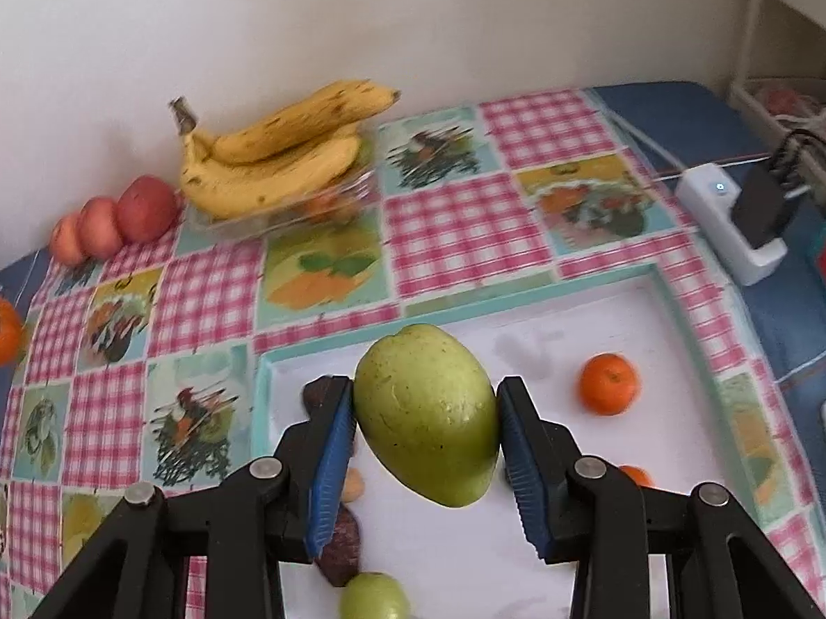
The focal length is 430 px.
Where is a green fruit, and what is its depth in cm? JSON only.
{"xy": [425, 404], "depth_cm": 10.2}
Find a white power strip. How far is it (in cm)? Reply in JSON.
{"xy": [708, 191], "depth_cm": 30.9}
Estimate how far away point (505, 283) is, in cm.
31.6
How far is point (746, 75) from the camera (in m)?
0.413
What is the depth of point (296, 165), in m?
0.348
